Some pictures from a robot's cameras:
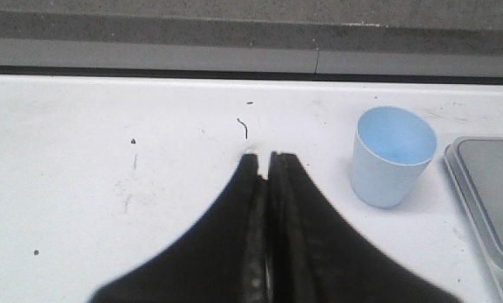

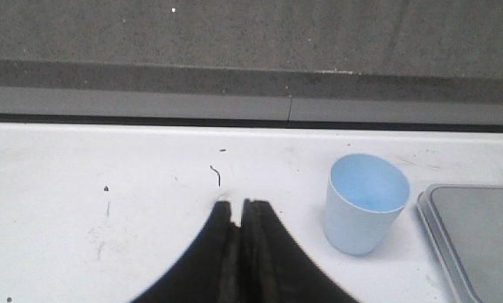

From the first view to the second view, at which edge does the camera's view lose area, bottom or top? Bottom
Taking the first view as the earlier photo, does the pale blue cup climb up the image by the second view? No
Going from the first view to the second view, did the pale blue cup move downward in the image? Yes
